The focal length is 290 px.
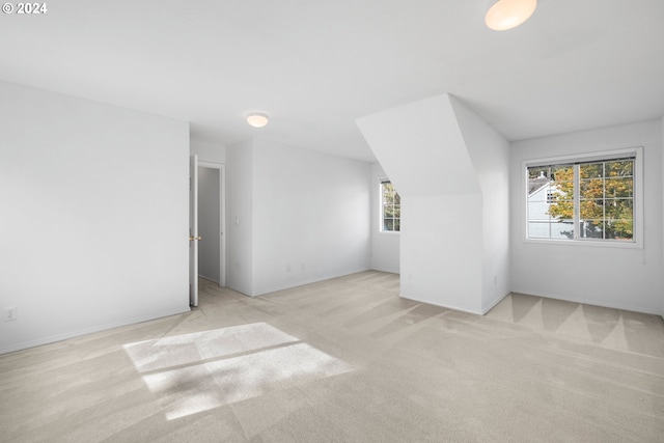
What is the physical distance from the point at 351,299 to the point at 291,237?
1586 millimetres

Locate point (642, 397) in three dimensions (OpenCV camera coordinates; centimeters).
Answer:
(220, 125, 205)

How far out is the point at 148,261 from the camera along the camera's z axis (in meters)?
3.59

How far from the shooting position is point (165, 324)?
3.46 metres

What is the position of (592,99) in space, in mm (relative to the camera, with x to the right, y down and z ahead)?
(2867, -1345, 3182)

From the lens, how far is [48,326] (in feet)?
9.62

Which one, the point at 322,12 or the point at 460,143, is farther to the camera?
the point at 460,143

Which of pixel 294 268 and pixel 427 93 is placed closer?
pixel 427 93

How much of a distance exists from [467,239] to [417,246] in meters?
0.74

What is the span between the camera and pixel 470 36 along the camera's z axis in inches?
81.4

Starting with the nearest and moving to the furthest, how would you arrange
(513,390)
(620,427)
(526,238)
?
(620,427) → (513,390) → (526,238)

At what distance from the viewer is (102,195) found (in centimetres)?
323

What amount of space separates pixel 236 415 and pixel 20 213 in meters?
2.86

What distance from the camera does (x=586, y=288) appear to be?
167 inches

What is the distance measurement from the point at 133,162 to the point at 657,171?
6608 millimetres

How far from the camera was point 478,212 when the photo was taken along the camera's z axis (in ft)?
12.5

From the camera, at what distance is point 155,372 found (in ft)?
7.84

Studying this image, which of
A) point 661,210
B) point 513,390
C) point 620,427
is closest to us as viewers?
point 620,427

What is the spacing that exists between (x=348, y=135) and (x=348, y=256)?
277cm

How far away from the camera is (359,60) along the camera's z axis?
2.40 meters

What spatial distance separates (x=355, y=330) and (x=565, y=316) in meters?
2.74

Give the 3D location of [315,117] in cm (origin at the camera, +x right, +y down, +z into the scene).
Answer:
(-21, -136, 378)
